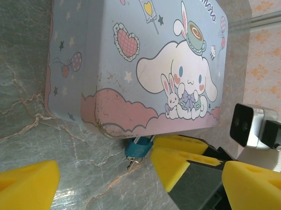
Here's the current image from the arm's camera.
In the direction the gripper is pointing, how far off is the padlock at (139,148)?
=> I'd say 68mm.
